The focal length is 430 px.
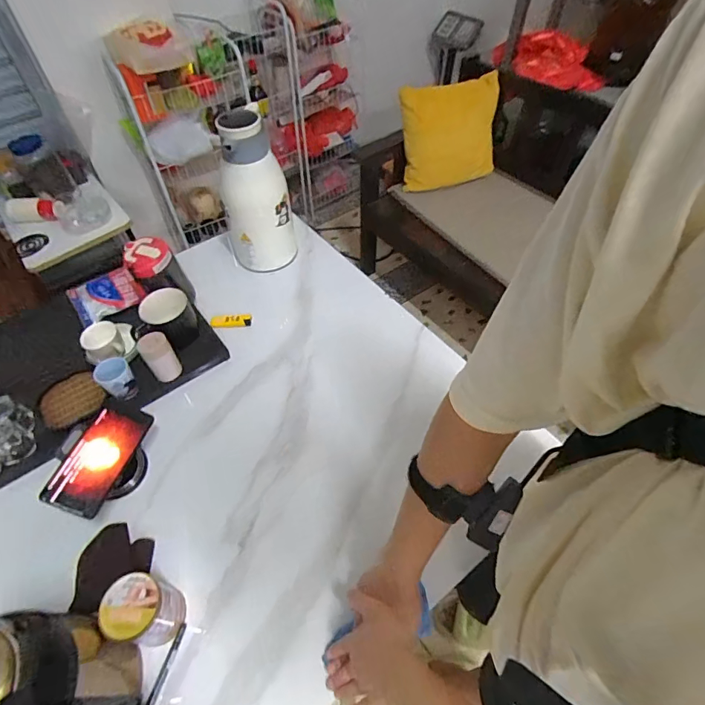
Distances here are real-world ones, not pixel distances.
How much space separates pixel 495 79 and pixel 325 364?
4.883 feet

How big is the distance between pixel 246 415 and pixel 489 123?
156.8 centimetres

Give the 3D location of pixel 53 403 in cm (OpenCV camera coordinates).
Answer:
(-51.5, 8.7, 72.8)

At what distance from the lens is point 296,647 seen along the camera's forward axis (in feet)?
1.82

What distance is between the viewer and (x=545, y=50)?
1.91m

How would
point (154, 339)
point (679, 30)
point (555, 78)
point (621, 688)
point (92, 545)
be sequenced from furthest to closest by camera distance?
1. point (555, 78)
2. point (154, 339)
3. point (92, 545)
4. point (621, 688)
5. point (679, 30)

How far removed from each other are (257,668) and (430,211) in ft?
5.16

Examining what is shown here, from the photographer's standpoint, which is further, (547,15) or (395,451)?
(547,15)

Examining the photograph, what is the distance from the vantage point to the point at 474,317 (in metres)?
1.82

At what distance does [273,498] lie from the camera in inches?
26.00

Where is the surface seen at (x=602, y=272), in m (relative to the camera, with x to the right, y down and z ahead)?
(0.132, -0.043, 0.228)

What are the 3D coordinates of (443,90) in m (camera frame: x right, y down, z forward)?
(0.351, -1.019, 1.645)

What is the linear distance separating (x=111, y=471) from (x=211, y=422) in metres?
0.17

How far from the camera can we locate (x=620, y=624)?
1.035 feet

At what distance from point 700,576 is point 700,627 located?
0.086 ft

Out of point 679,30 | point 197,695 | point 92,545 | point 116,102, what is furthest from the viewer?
point 116,102

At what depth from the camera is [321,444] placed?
0.71 m

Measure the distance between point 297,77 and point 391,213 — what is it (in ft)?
3.11

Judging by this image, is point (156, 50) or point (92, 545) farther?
point (156, 50)

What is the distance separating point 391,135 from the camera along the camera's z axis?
8.650ft

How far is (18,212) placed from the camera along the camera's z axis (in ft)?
4.19

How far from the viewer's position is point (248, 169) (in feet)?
2.63
